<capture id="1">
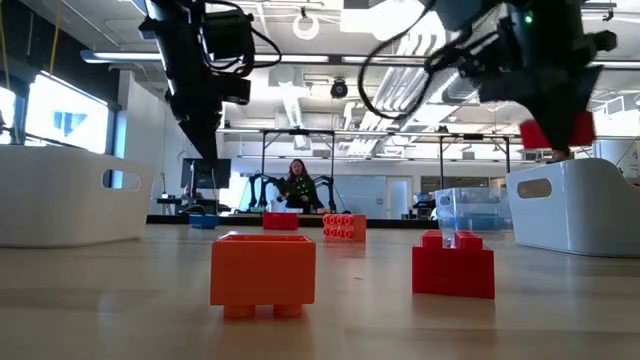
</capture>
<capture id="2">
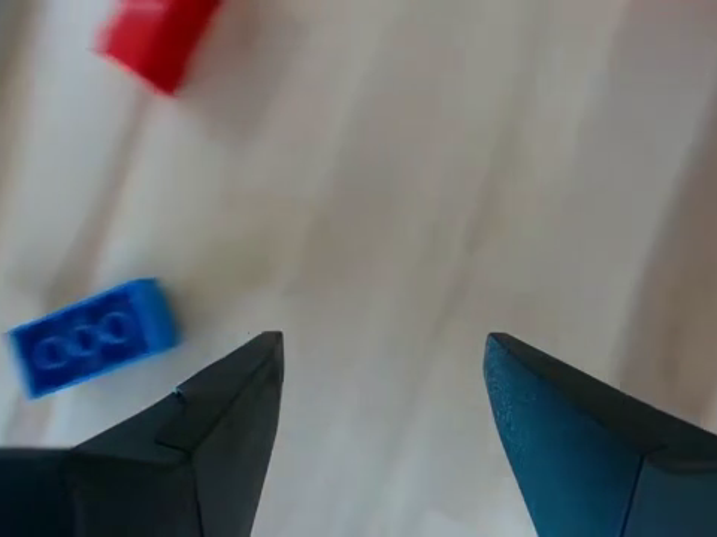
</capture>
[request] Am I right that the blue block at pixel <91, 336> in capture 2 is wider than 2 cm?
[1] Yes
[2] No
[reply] 1
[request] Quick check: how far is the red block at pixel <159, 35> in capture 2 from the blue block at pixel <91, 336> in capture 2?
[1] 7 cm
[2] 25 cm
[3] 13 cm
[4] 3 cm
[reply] 3
